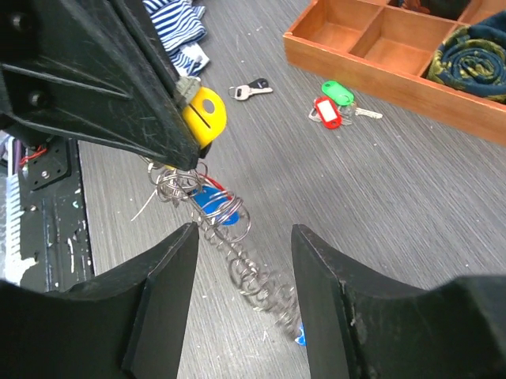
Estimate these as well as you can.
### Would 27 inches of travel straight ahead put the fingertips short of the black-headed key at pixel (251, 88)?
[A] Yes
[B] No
B

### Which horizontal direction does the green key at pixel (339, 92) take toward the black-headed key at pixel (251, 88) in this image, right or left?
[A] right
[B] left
B

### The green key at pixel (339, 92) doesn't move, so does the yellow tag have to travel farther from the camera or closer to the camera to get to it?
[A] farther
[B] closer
A

